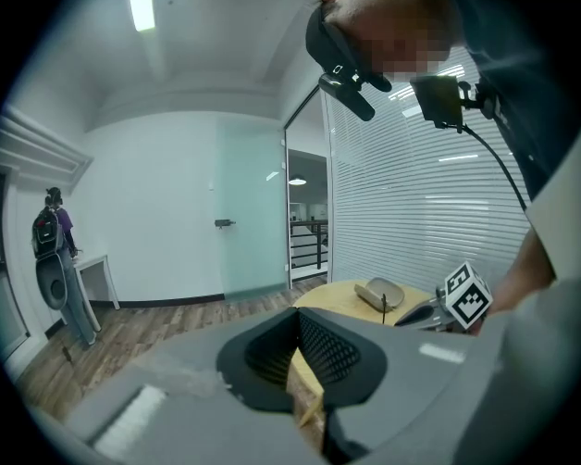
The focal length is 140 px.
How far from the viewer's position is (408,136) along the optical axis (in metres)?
0.482

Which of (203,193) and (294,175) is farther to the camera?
(294,175)

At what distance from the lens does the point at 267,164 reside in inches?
65.66

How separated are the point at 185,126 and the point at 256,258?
1921 mm

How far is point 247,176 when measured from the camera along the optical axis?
62.58 inches

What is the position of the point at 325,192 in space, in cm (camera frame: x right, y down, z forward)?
(61.9, -72.3, 239.8)

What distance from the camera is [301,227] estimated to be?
2.318 meters

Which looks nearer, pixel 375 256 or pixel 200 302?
pixel 375 256

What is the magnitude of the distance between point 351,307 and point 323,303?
10.2 cm

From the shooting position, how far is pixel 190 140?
4.218ft

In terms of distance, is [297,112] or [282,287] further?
[282,287]

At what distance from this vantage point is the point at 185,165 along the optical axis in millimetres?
1309

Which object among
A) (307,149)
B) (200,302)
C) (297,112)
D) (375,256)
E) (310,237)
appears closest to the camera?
(375,256)

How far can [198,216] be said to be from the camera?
1.430 m

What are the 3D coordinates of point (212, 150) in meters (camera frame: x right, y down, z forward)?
(-0.932, -0.979, 1.402)

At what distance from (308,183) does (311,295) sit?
2.092 metres

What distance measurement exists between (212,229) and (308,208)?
4.971ft

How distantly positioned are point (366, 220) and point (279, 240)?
4.016ft

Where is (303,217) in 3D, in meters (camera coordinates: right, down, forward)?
(0.223, -0.254, 2.293)

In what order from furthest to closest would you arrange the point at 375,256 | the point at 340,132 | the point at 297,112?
the point at 297,112 → the point at 340,132 → the point at 375,256

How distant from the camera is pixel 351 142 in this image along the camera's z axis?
800mm

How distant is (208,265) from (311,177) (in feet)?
6.786

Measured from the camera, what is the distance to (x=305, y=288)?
1.974 metres
